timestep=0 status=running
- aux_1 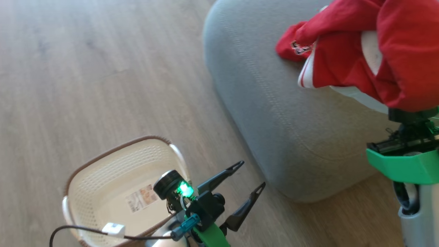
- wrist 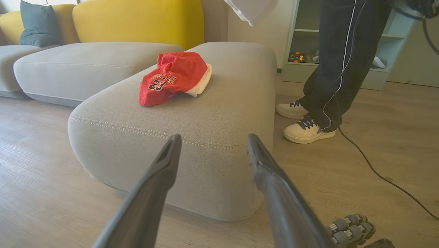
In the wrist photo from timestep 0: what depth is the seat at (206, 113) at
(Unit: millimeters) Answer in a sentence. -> The range from the camera to the seat at (206, 113) is 392 mm.
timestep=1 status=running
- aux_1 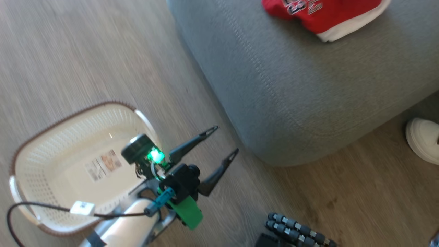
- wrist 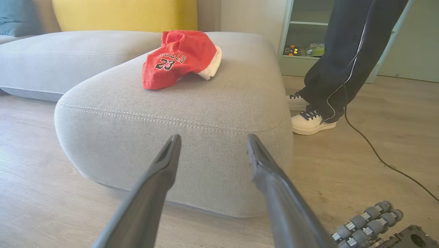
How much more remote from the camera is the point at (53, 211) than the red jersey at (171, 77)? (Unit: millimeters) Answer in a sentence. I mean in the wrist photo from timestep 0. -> The point at (53, 211) is more remote from the camera than the red jersey at (171, 77) by 142 mm.
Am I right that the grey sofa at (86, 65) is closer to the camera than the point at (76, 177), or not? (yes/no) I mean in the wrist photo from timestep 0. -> no
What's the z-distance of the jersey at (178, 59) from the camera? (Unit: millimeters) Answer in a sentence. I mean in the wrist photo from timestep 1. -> Along the camera's viewing axis, the jersey at (178, 59) is 353 mm out.
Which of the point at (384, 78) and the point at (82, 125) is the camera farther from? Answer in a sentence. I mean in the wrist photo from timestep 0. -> Between the point at (82, 125) and the point at (384, 78), the one that lies farther from the camera is the point at (384, 78).
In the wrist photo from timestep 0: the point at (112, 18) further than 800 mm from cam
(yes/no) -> yes
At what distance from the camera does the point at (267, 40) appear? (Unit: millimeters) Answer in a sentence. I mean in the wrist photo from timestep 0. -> The point at (267, 40) is at a depth of 1545 mm.
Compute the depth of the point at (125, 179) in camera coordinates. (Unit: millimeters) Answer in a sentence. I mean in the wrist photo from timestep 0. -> In camera coordinates, the point at (125, 179) has a depth of 465 mm.
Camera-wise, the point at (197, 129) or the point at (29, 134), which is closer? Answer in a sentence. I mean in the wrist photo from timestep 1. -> Between the point at (197, 129) and the point at (29, 134), the one closer to the camera is the point at (197, 129).
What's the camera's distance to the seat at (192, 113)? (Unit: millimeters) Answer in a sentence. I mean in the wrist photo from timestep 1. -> The seat at (192, 113) sits 316 mm from the camera.
